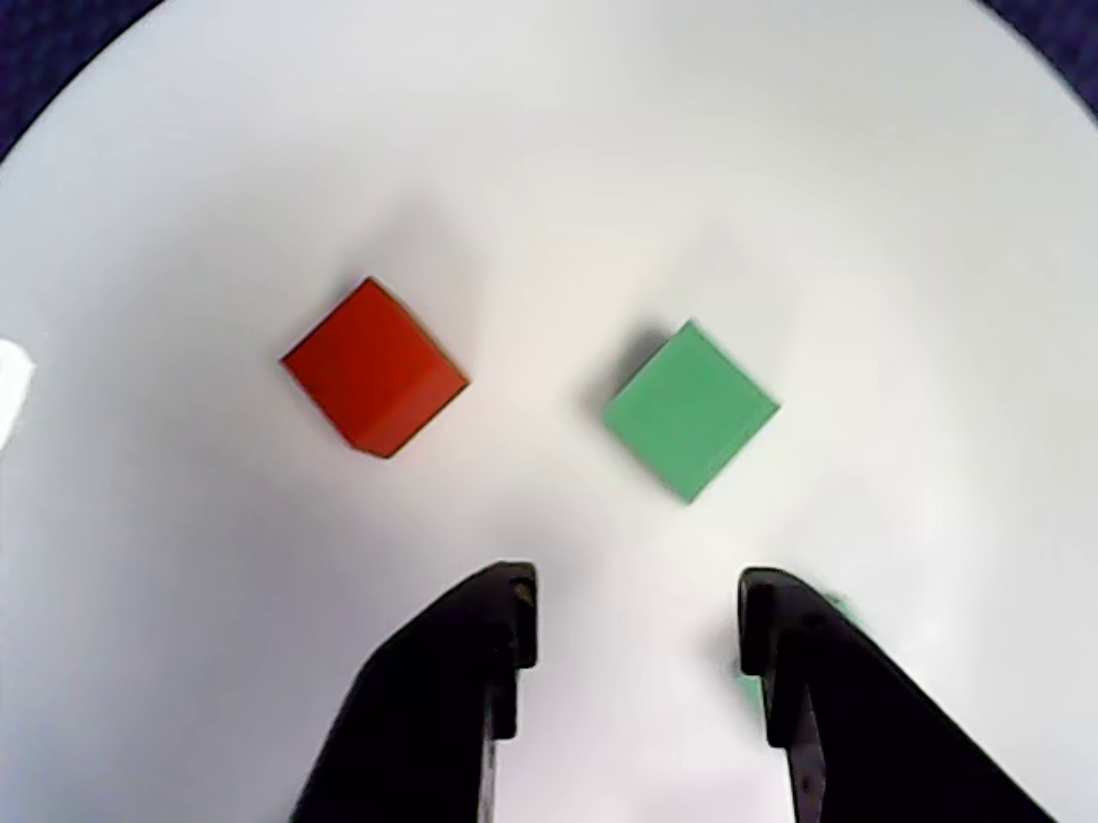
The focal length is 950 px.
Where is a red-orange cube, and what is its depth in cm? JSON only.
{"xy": [368, 364], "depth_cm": 15.5}
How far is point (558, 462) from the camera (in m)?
0.171
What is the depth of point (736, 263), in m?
0.174
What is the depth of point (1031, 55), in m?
0.180
